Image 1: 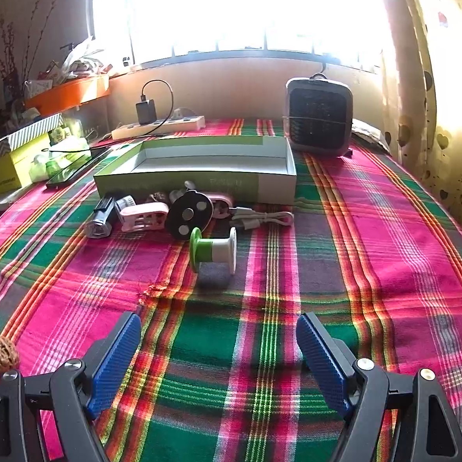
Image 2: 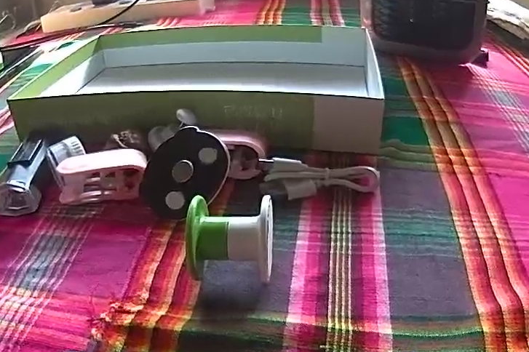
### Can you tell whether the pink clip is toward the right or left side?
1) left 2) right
1

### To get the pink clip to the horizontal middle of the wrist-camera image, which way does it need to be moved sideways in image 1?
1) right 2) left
1

